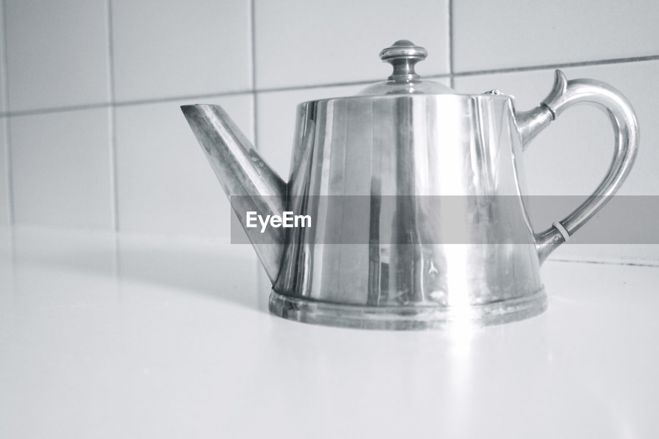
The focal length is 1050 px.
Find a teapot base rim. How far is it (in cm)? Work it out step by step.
Pixel: (404, 313)
Edges: (272, 313), (545, 309)
Apparent size = sqrt((545 - 272)^2 + (313 - 309)^2) = 273 px
Real size ≈ 14.2 cm
Depth = focal length * real size / apparent size = 1050 * 14.2 / 273 = 54.6 cm
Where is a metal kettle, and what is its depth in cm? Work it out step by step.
Pixel: (409, 169)
Edges: (237, 215), (626, 175)
Apparent size = sqrt((626 - 237)^2 + (215 - 175)^2) = 391 px
Real size ≈ 20.7 cm
Depth = focal length * real size / apparent size = 1050 * 20.7 / 391 = 55.6 cm
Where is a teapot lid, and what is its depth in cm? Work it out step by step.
Pixel: (404, 72)
Edges: (360, 91), (454, 91)
Apparent size = 454 - 360 = 94 px
Real size ≈ 5.2 cm
Depth = focal length * real size / apparent size = 1050 * 5.2 / 94 = 58.1 cm
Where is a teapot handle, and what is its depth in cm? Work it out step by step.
Pixel: (620, 157)
Edges: (543, 261), (596, 80)
Apparent size = sqrt((596 - 543)^2 + (261 - 80)^2) = 189 px
Real size ≈ 10.7 cm
Depth = focal length * real size / apparent size = 1050 * 10.7 / 189 = 59.4 cm
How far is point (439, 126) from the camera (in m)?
0.55
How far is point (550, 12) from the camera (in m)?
0.77
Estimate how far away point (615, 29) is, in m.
0.74
